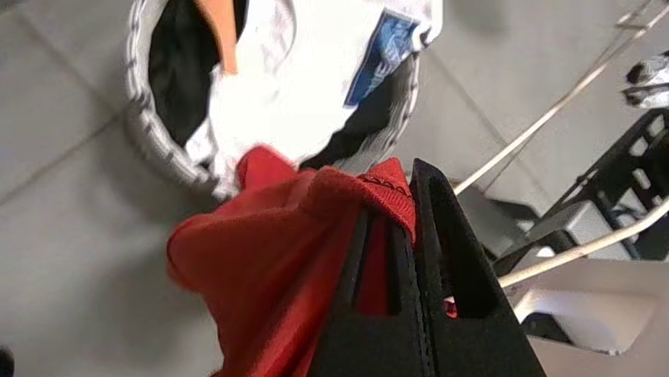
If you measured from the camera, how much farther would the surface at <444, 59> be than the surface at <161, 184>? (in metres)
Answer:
0.228
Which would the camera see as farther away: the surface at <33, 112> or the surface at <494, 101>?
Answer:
surface at <494, 101>
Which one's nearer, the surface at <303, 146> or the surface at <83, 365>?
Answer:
surface at <303, 146>
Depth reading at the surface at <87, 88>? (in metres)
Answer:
0.872
